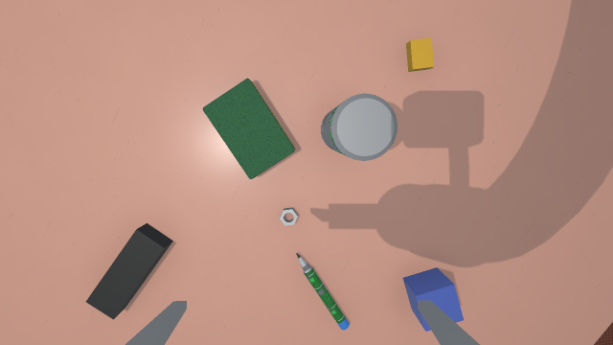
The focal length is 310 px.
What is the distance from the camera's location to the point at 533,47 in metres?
0.371

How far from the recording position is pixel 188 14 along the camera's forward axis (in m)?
0.359

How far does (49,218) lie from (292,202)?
29.8 centimetres

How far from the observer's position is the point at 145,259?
36.6 cm

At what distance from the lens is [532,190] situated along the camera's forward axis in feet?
1.288

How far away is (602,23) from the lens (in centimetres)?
37.0

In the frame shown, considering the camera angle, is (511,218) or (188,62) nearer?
(188,62)

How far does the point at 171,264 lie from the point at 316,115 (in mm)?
259

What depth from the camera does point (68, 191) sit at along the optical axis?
381 mm

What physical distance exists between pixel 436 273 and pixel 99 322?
43.2 cm

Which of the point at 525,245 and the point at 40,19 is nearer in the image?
the point at 40,19

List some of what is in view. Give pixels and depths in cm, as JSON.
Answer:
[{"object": "cube", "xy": [434, 291], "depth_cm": 35.7}, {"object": "can", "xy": [360, 127], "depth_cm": 24.6}, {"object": "sponge", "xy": [249, 128], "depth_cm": 35.0}, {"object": "block", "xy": [420, 55], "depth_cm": 35.5}, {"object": "nut", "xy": [291, 220], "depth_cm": 38.4}, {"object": "marker", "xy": [324, 294], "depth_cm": 39.0}]

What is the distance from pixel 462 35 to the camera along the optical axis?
368mm

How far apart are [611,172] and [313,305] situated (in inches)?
16.12

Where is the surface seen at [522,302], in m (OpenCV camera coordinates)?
(0.282, 0.170, 0.411)

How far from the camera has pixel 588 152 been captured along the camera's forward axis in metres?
0.388

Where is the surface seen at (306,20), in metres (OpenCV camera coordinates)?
(0.001, -0.175, 0.362)

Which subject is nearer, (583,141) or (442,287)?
(442,287)
